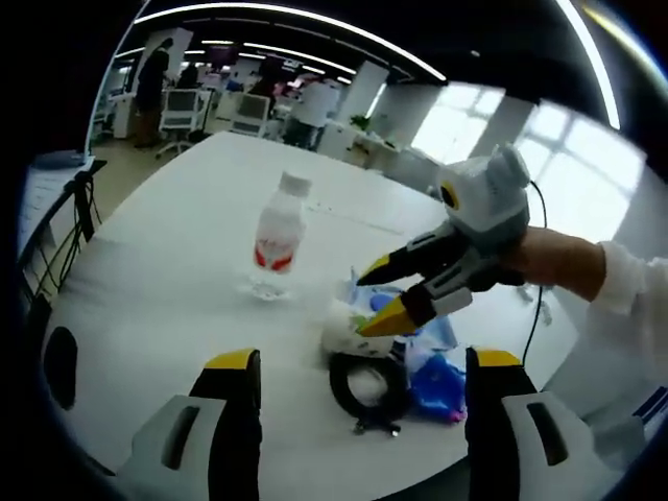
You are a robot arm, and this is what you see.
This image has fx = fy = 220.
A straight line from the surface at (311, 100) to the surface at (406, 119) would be 310 cm long.
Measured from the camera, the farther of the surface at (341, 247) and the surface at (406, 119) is the surface at (406, 119).
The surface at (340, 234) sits 50 cm from the camera.
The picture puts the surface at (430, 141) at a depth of 362 cm.
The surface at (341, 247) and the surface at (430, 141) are 409 cm apart.
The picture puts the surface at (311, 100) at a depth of 208 cm.
